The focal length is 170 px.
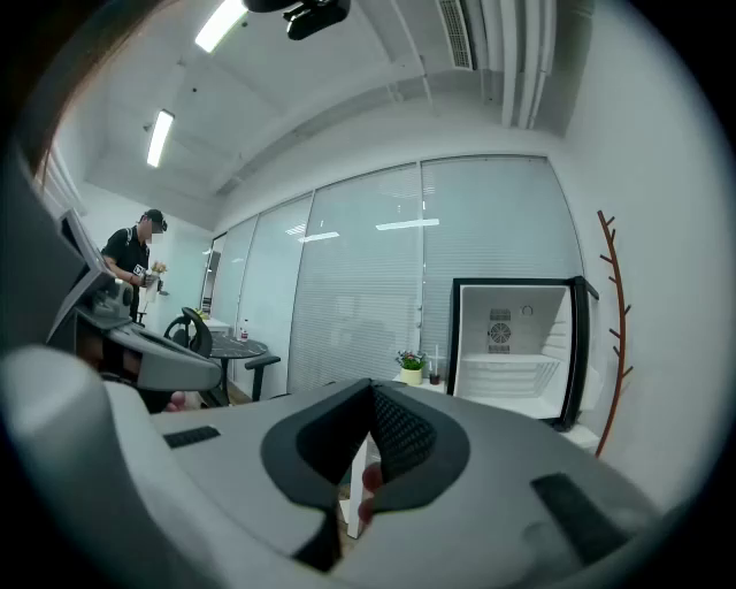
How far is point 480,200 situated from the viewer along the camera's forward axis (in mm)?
979

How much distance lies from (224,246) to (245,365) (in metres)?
2.816

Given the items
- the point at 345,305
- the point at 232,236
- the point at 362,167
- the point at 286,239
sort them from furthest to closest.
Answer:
the point at 232,236, the point at 286,239, the point at 362,167, the point at 345,305

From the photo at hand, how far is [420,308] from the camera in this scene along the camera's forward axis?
1035 millimetres

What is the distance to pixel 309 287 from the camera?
1453mm

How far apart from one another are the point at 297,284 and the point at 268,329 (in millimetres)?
588

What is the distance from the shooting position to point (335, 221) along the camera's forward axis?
1.469 metres

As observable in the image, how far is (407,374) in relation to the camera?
2.842 feet

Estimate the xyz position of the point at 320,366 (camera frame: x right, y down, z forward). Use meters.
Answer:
(-0.382, 0.596, 1.279)

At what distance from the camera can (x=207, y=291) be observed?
2.842 meters

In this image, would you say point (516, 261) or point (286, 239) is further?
point (286, 239)

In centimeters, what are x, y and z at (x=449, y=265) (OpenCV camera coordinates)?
(49.8, -16.0, 101.2)

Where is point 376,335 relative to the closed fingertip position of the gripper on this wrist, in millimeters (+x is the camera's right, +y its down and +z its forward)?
(60, 244, 1031)

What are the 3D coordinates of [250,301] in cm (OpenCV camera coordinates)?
(-142.4, 13.2, 184.5)

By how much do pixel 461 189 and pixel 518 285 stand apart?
0.958 meters

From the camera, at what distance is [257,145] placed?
6.482ft

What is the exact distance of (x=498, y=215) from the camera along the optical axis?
915mm

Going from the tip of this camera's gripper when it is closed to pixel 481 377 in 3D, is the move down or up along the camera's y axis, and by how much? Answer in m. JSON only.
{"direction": "down", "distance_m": 0.303}

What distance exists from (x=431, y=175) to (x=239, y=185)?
154.05 inches

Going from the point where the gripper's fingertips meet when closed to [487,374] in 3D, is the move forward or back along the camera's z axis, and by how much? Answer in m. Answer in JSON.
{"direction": "forward", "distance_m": 0.480}

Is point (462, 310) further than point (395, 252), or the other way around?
point (395, 252)

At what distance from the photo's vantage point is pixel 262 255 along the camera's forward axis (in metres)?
1.886

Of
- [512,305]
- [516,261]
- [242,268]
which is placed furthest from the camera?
[242,268]

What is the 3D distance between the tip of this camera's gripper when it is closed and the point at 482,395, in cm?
72.6

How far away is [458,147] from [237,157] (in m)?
3.342

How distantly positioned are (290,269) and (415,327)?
4.183ft

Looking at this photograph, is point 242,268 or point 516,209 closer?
point 516,209
